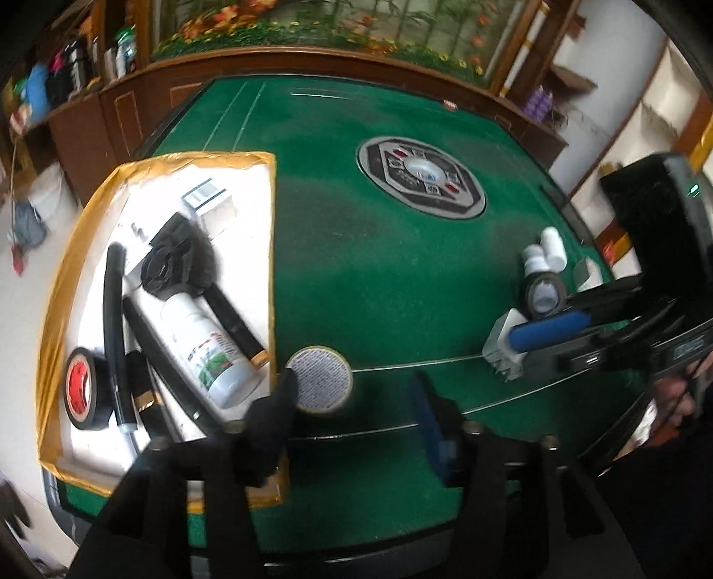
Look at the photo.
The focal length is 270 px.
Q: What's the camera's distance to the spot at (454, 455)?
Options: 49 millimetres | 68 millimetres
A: 68 millimetres
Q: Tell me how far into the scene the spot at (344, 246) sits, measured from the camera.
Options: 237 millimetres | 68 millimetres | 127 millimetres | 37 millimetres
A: 237 millimetres
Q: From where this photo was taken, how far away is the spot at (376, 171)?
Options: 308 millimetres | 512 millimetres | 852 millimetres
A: 308 millimetres
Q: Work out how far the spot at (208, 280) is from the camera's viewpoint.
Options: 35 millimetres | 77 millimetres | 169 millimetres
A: 169 millimetres
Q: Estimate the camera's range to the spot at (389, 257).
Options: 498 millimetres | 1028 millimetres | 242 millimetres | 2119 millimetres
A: 242 millimetres
